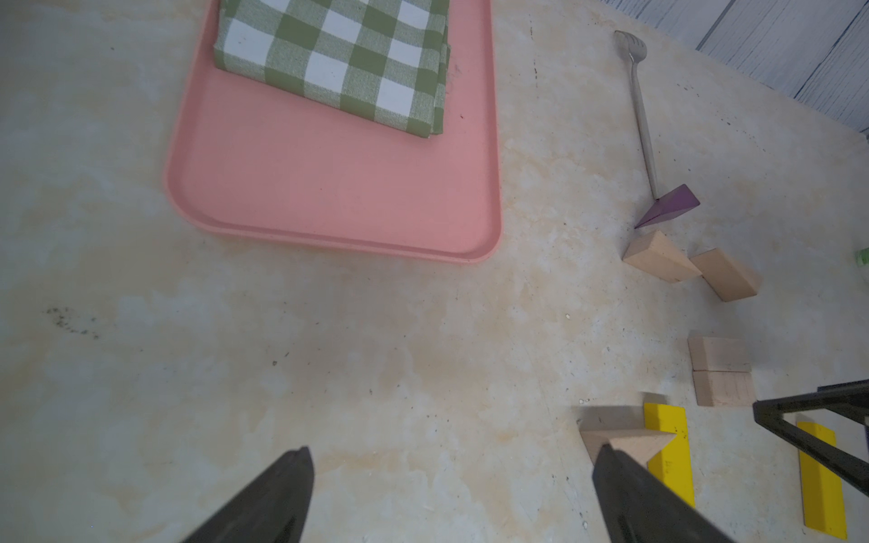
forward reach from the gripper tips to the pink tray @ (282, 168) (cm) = 15
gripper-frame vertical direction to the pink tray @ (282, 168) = up
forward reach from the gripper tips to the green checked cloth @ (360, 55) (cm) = 21
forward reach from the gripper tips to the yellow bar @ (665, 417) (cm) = 11
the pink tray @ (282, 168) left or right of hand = left
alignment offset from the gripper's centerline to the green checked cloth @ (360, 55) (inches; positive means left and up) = (2, 5)
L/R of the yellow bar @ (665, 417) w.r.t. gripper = right
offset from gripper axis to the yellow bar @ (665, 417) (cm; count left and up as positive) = (-18, -11)
